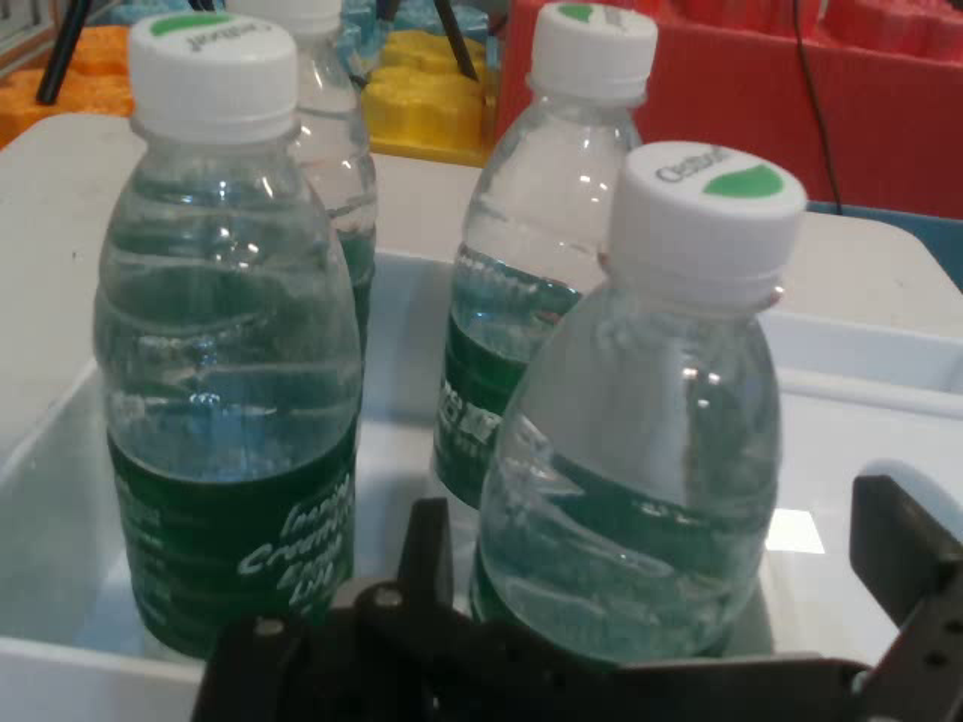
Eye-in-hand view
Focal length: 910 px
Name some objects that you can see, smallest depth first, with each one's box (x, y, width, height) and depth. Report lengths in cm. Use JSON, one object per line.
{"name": "clear plastic water bottle", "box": [471, 143, 336, 520], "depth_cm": 16.4}
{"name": "clear plastic water bottle", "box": [93, 12, 268, 645], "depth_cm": 19.1}
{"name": "clear plastic water bottle", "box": [429, 3, 229, 593], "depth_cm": 24.8}
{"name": "clear plastic water bottle", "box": [227, 0, 151, 350], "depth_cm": 26.1}
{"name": "white plastic tray", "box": [0, 254, 963, 468], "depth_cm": 30.5}
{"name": "orange plastic block", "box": [0, 87, 62, 60], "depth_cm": 73.2}
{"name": "orange plastic block", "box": [8, 69, 124, 45], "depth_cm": 78.5}
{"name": "red plastic block", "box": [497, 0, 466, 218], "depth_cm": 87.0}
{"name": "orange plastic block", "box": [71, 26, 58, 49], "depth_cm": 87.6}
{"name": "yellow plastic block", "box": [361, 30, 133, 135], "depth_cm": 88.8}

